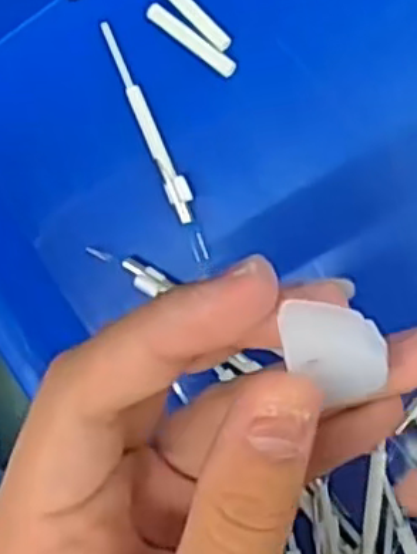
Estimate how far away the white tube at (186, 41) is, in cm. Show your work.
Edge pixels: (148, 8), (234, 73)
Actual size ≈ 3.5 cm
Size in the image = √((234 − 148)² + (73 − 8)²) = 108 px
Focal length ≈ 840 px
Depth = focal length × actual size / size in the image = 840 × 3.5 / 108 = 27.2 cm
